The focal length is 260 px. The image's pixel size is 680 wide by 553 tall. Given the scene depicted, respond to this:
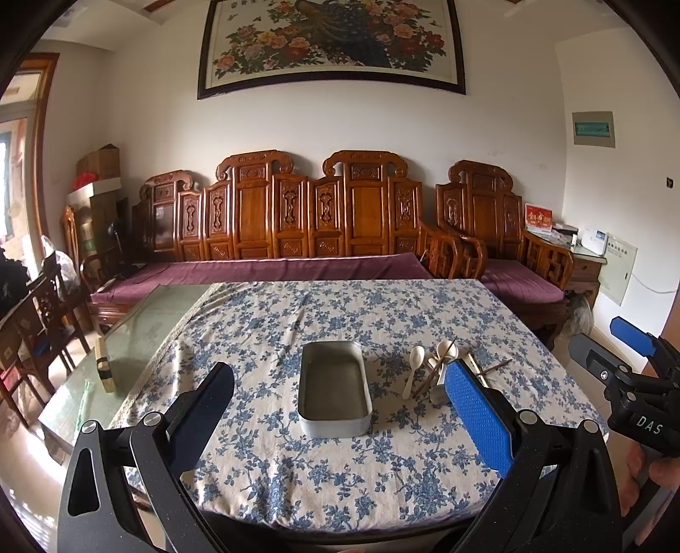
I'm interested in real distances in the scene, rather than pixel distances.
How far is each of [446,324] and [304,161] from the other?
1.311 metres

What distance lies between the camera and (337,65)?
3.939 feet

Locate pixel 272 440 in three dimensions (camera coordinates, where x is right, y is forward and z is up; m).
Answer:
(-0.115, 0.384, -0.257)

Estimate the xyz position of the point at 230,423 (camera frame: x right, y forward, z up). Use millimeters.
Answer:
(-200, 407, -247)

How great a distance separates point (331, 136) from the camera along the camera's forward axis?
4.689ft

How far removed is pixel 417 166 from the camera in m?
1.497

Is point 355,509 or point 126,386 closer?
point 355,509

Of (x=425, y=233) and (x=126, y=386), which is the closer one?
(x=126, y=386)

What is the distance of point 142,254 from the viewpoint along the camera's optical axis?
5.125ft

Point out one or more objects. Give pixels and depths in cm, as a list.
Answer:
- tin [334, 389]: 50.0 cm

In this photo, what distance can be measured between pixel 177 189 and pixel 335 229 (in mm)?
1168

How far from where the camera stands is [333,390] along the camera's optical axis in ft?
1.624

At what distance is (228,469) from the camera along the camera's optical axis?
0.319 meters

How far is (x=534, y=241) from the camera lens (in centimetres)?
137.7

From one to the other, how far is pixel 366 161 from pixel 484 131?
90.1 cm

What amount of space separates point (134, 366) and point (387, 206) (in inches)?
58.55

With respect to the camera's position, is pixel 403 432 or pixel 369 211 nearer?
pixel 403 432

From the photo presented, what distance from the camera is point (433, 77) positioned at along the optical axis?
121.2cm
